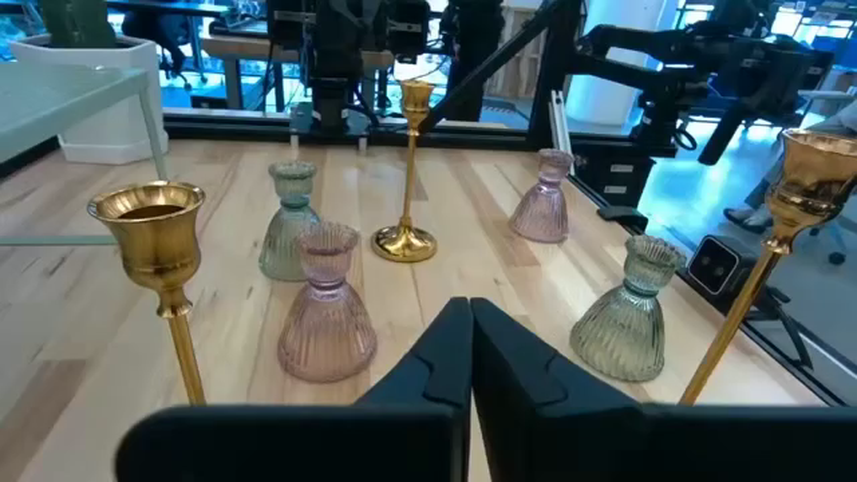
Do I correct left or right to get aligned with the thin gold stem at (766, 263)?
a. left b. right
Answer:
b.
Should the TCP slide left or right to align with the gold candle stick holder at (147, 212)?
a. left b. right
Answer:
a.
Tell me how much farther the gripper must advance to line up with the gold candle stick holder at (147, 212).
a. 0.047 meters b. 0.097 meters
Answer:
a.
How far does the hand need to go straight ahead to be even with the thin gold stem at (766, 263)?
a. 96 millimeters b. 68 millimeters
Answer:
b.
